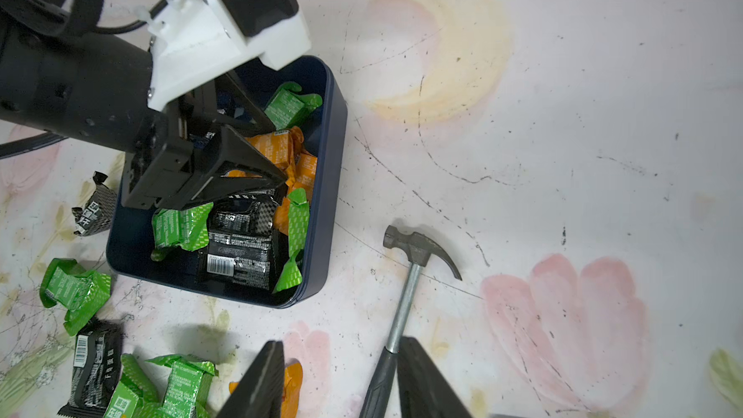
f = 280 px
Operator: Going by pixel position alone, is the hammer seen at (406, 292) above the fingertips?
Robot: Yes.
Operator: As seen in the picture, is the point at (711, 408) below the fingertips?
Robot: Yes.
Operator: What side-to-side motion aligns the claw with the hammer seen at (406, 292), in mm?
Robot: Lining my fingers up with the hammer seen at (406, 292) takes a sideways move of 54 mm right.
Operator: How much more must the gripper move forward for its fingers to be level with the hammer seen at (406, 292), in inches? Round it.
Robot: The forward offset of the hammer seen at (406, 292) from the gripper's fingertips along the tool axis is 4 in.
